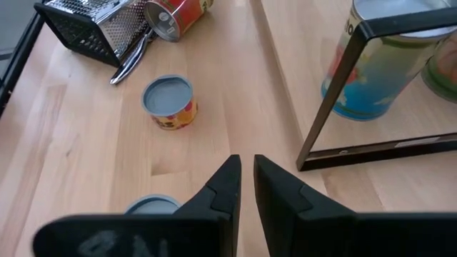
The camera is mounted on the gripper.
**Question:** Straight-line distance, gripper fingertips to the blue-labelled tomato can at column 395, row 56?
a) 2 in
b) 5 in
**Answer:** b) 5 in

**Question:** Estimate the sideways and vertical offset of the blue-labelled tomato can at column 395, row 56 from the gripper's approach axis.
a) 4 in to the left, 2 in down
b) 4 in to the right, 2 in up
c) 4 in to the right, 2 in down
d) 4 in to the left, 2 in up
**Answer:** b) 4 in to the right, 2 in up

